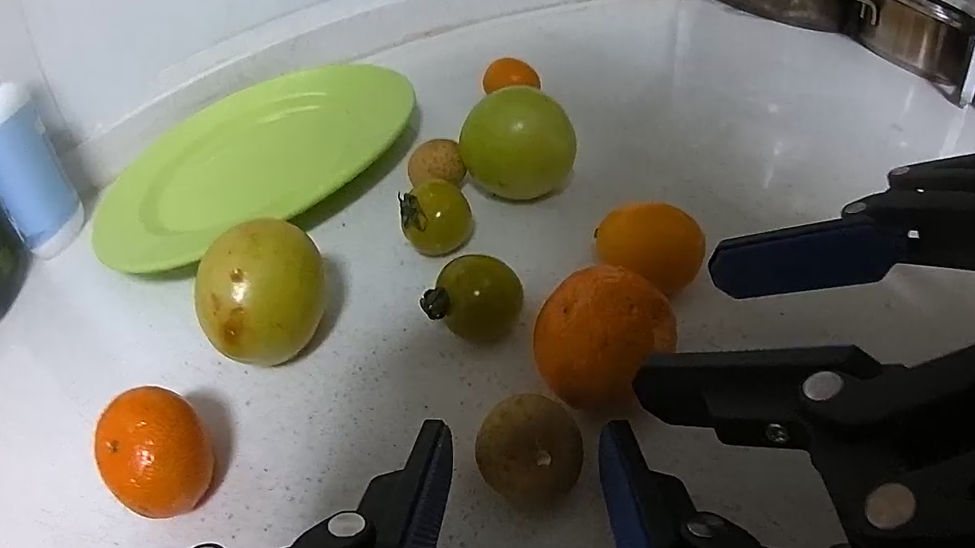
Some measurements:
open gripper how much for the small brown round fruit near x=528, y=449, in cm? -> 2.8 cm
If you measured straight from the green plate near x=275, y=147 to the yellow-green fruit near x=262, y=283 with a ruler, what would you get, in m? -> 0.180 m
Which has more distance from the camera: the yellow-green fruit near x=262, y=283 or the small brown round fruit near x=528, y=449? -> The yellow-green fruit
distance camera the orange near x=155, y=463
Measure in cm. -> 10.4 cm
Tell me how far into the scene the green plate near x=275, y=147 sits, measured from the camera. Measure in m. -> 0.266 m
